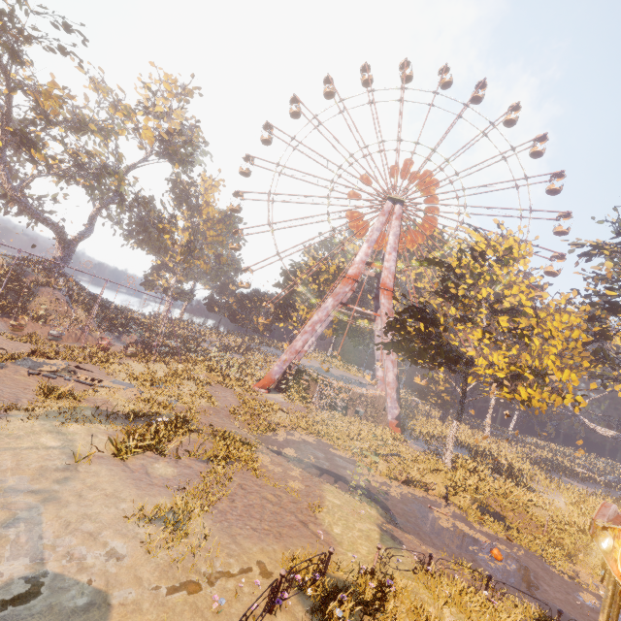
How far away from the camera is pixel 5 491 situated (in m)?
8.13

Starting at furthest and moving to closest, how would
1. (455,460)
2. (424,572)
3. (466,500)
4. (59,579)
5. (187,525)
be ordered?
1. (455,460)
2. (466,500)
3. (424,572)
4. (187,525)
5. (59,579)

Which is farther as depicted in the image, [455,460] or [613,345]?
[613,345]

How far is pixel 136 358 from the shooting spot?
3003 centimetres

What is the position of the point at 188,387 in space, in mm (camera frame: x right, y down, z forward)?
(-8818, 5586, 22484)

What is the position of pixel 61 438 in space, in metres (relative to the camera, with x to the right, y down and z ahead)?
(-8.99, 4.61, 11.22)

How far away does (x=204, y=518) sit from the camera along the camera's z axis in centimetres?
962

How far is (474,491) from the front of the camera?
69.8 ft

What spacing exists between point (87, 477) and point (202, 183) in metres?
65.8

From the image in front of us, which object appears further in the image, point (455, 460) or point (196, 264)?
point (196, 264)

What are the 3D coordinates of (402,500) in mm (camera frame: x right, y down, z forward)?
(5288, 10940, 17906)

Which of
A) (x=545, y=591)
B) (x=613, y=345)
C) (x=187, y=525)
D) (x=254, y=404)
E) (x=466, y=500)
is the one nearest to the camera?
(x=187, y=525)

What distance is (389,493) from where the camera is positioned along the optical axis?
720 inches

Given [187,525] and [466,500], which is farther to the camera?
[466,500]

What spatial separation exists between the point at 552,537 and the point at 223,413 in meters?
21.9

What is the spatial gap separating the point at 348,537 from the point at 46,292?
35861mm

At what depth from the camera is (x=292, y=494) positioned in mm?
12812

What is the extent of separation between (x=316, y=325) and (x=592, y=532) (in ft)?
102

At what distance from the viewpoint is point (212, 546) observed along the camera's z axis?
8578 mm

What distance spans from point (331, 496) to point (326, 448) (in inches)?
342

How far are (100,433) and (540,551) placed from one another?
2329 centimetres

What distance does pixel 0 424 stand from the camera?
35.0ft

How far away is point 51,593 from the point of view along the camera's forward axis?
5.99 m
